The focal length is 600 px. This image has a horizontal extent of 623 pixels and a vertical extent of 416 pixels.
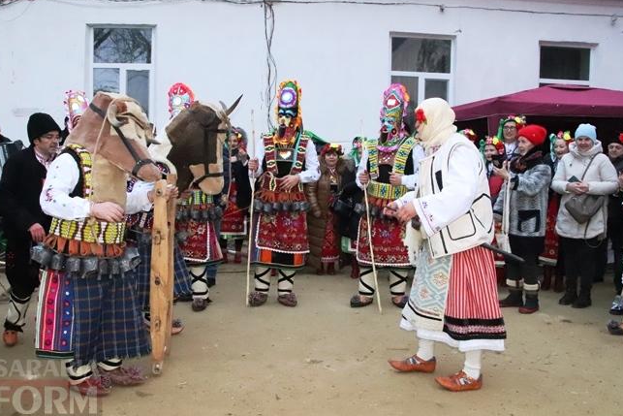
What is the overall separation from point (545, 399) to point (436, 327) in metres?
0.78

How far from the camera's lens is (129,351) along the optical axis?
3566mm

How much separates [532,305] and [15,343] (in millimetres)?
4498

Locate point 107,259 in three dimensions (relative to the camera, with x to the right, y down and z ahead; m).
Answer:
(-1.16, 0.29, 3.39)

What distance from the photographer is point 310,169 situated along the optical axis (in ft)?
19.0

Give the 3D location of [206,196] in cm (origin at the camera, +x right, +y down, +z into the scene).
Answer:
(-95, -11, 544)

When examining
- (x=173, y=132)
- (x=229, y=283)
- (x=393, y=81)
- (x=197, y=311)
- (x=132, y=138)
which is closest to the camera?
(x=132, y=138)

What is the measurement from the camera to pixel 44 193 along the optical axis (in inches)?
127

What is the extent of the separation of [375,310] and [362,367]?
149 centimetres

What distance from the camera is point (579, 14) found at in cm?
983

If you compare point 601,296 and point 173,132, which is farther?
point 601,296

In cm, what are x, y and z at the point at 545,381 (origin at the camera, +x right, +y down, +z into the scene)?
(155, 115, 406)

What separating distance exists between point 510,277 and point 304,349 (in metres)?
2.53

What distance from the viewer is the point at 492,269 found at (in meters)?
3.81

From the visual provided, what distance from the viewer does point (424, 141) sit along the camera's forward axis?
12.8ft

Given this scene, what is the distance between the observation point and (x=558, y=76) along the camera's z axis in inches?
400

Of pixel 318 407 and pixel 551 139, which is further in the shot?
pixel 551 139

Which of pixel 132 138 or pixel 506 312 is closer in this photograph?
pixel 132 138

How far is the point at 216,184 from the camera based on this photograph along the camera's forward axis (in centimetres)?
446

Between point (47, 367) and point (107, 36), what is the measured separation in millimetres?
6172

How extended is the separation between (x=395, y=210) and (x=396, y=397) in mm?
1148

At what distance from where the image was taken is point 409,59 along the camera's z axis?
31.4ft

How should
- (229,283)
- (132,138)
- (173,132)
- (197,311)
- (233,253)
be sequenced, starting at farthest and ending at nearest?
(233,253), (229,283), (197,311), (173,132), (132,138)
